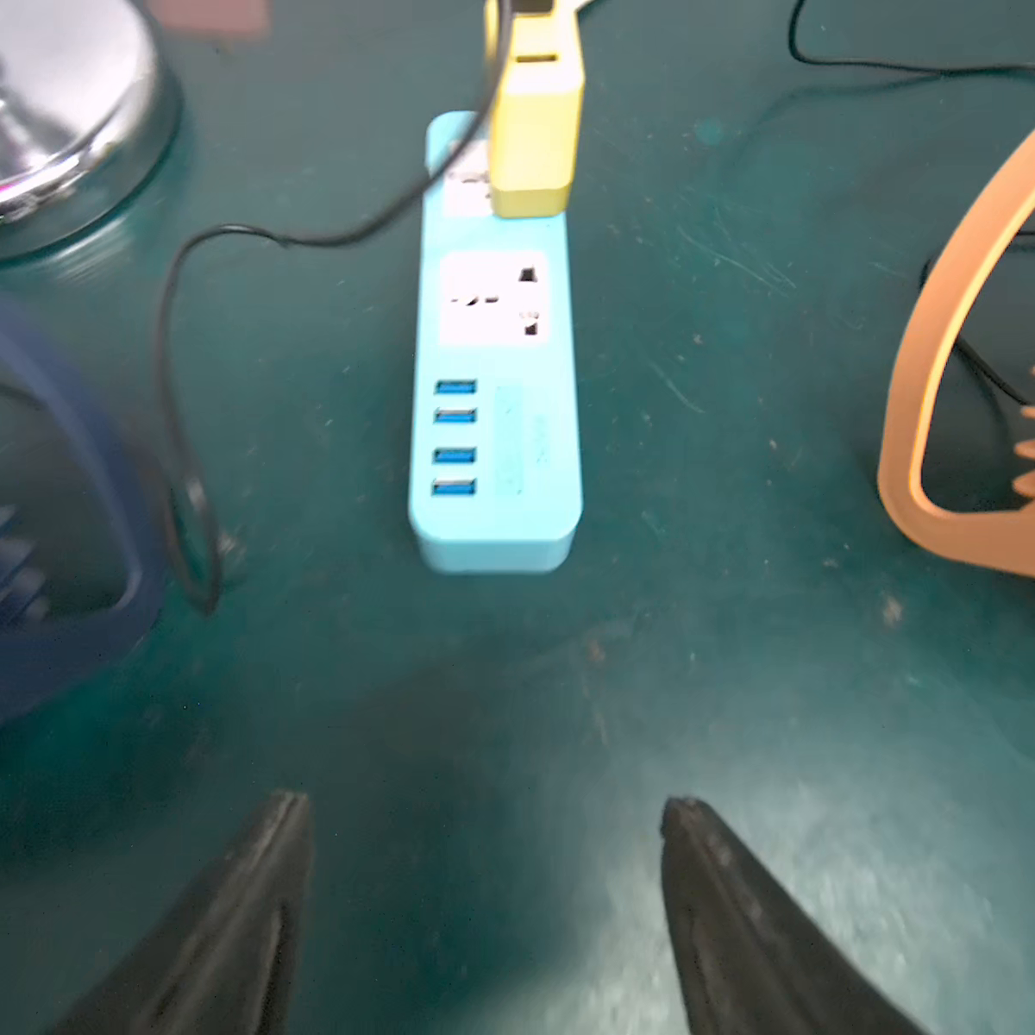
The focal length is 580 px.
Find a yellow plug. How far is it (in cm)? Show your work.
Position in the image: (537, 105)
Edge pixels: (495, 104), (580, 113)
Size in pixels = √((580 − 495)² + (113 − 104)²) = 85 px
True size ≈ 2.4 cm
Distance = focal length × true size ÷ size in pixels = 580 × 2.4 ÷ 85 = 16.4 cm
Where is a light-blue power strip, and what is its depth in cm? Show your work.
Position in the image: (498, 443)
Edge pixels: (417, 357), (573, 357)
Size in pixels = 573 − 417 = 156 px
True size ≈ 4.7 cm
Distance = focal length × true size ÷ size in pixels = 580 × 4.7 ÷ 156 = 17.5 cm
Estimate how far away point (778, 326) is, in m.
0.213
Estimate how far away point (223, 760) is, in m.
0.166
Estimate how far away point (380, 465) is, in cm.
19.6
